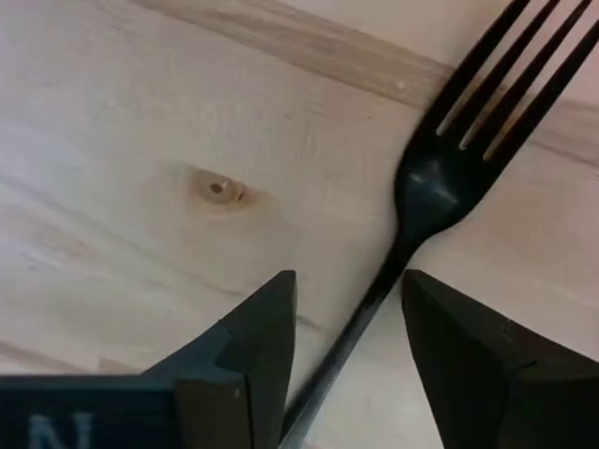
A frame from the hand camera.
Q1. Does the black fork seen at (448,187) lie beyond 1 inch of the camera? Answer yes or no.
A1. yes

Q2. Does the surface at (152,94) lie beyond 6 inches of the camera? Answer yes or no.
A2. no

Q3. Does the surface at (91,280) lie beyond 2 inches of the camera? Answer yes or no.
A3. yes

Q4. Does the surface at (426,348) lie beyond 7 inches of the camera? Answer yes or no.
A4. no

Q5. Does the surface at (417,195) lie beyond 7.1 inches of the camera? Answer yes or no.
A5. no

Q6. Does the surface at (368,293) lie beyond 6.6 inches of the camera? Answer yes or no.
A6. no

